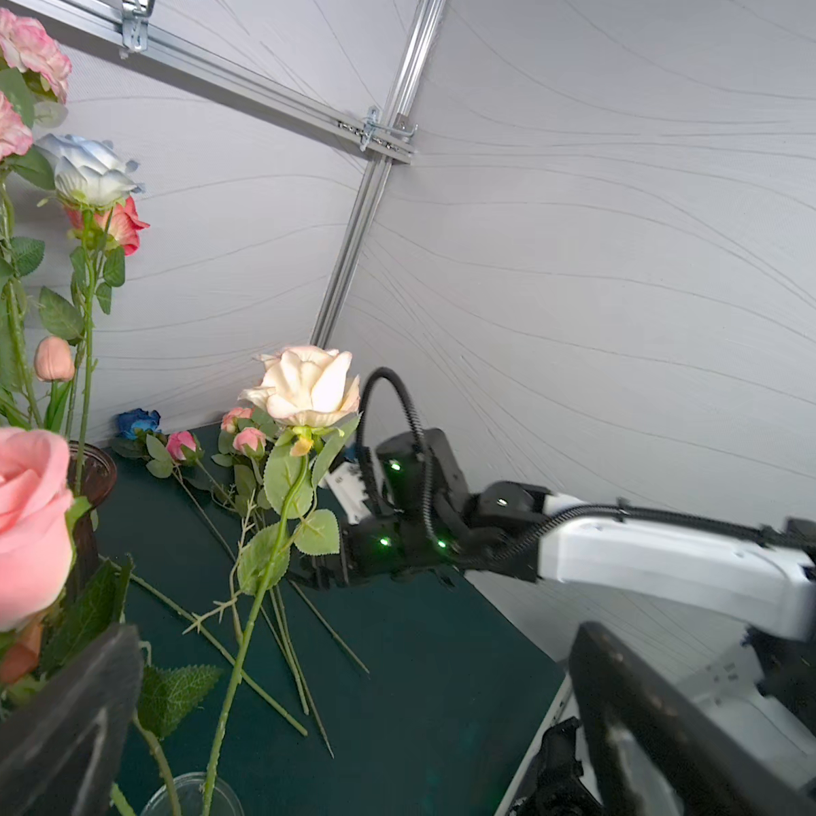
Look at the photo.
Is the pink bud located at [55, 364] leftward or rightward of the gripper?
left

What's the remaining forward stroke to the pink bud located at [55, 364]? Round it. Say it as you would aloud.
thirty-four centimetres

